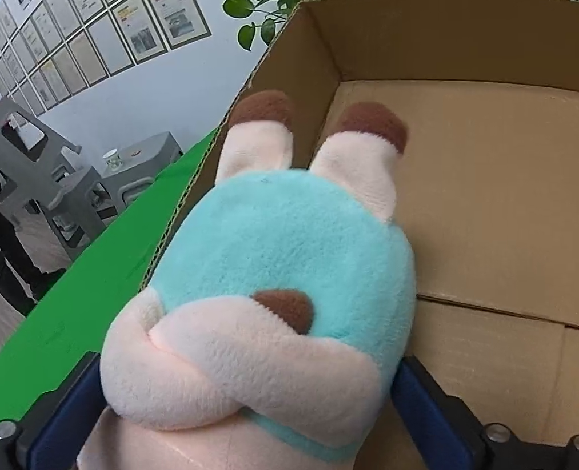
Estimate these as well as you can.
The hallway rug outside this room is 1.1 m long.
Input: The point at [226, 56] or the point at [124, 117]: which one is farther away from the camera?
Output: My answer is the point at [124, 117].
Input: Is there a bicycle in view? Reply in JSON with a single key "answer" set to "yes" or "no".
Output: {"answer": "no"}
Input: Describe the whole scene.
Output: A plush toy in light blue and pale pink, with brown-tipped ears, fills the middle of the view between two dark gripper fingers. Behind it is an open cardboard box next to a green surface. Grey stools, a leafy plant and papers on a wall can be seen in the background.
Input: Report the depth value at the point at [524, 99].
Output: Around 20.3 centimeters.
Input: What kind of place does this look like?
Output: It looks like an indoor room with a green surface, grey stools and papers displayed on a pale wall.
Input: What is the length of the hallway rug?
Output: The hallway rug is 1.1 m long.
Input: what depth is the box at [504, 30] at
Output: Close to 18.6 centimeters.
